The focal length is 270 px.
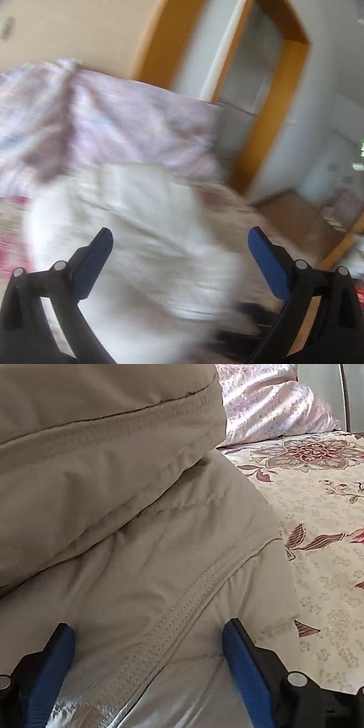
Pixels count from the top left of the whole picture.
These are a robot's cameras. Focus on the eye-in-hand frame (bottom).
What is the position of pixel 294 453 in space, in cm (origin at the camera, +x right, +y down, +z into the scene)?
(17.4, -14.0, 38.0)

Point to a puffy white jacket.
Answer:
(61, 517)

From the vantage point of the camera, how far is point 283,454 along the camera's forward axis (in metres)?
0.384

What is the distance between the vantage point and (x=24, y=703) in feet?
0.184

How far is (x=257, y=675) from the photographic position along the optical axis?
7.3 centimetres

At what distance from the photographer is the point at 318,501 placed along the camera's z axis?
9.92 inches

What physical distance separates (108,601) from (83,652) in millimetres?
23

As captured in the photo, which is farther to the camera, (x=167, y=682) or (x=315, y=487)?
(x=315, y=487)

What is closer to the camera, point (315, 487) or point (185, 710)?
point (185, 710)

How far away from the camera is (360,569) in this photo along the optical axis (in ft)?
0.544

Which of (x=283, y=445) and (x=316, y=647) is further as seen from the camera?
(x=283, y=445)

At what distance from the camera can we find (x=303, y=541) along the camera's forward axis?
20.6 cm

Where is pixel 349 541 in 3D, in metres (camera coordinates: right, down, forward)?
(0.137, -0.005, 0.193)

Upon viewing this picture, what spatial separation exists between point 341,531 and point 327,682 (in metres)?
0.138

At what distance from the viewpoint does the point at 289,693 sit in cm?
6.4

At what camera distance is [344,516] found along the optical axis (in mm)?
221

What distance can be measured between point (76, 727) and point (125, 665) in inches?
1.49

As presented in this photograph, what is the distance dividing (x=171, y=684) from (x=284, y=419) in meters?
0.480
